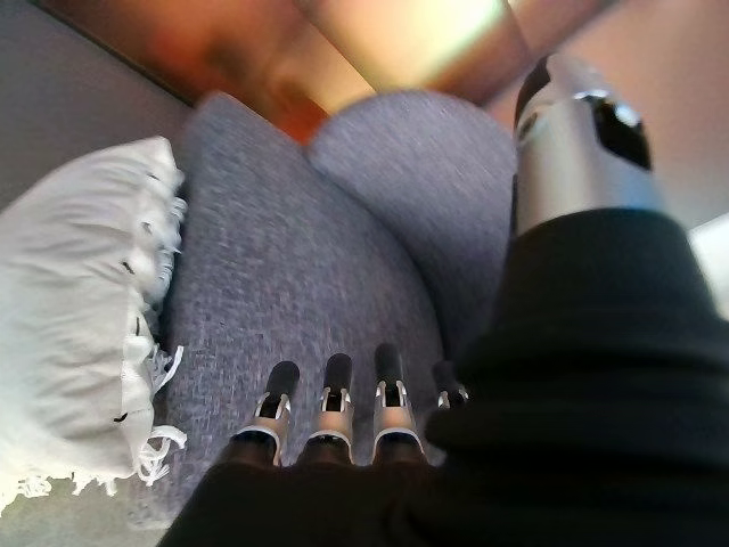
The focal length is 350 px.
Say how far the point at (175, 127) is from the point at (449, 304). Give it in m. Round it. 0.94 meters.
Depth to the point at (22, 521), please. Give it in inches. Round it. 19 inches.
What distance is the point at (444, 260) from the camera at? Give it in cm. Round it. 87 centimeters.
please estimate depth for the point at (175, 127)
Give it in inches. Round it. 41 inches.
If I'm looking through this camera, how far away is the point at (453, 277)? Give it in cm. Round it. 86 centimeters.
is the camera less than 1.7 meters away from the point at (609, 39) Yes.
